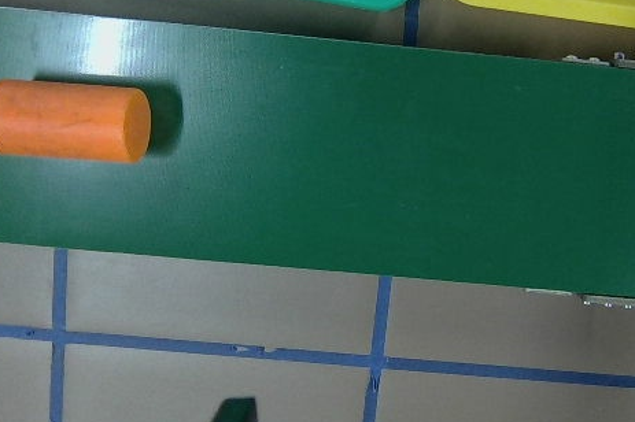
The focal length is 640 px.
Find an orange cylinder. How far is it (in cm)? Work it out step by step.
Pixel: (45, 119)
Edges: (64, 156), (68, 84)
Apparent span = sqrt((68 - 64)^2 + (156 - 84)^2) = 72 px
Actual span ≈ 4.4 cm
Distance = focal length * actual span / apparent span = 640 * 4.4 / 72 = 39.1 cm
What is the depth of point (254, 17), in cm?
46.4
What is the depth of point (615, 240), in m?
0.423
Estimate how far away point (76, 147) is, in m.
0.380
